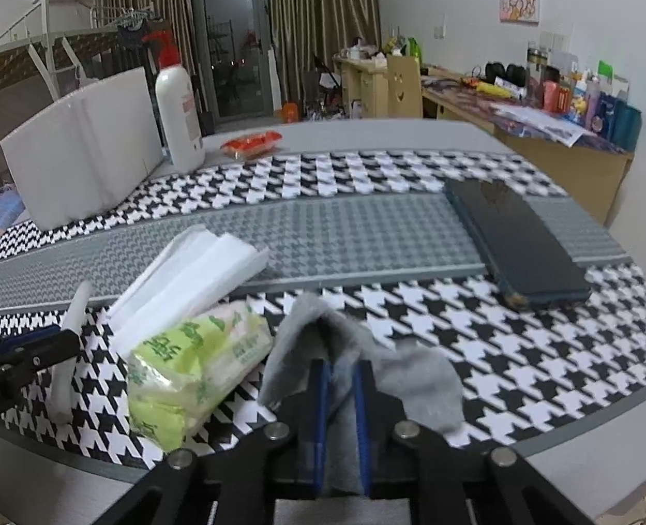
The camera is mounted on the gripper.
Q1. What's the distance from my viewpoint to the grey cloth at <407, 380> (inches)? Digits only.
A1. 5.4

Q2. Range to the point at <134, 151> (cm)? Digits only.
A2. 36.0

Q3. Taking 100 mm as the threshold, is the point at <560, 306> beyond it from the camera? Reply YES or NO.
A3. YES

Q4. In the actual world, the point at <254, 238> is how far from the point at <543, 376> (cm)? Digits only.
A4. 22.4

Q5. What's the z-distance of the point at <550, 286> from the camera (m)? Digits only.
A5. 0.167

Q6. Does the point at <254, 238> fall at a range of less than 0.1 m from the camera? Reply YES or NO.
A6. NO

